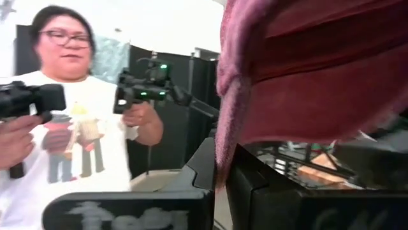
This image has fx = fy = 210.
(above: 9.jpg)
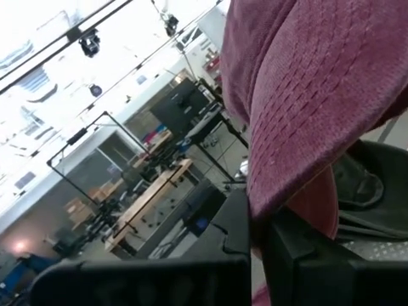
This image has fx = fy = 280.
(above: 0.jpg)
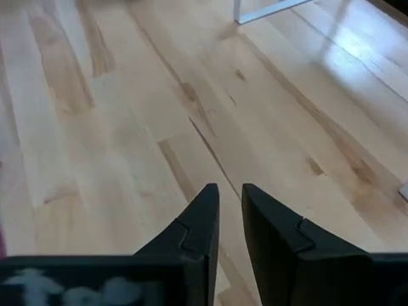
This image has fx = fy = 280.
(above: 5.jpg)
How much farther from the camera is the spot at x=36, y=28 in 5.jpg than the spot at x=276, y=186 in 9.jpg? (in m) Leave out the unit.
0.34
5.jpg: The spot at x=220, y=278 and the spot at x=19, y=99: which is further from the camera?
spot at x=19, y=99
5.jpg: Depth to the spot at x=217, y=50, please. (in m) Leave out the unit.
0.36
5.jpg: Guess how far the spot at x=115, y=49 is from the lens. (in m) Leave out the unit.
0.37
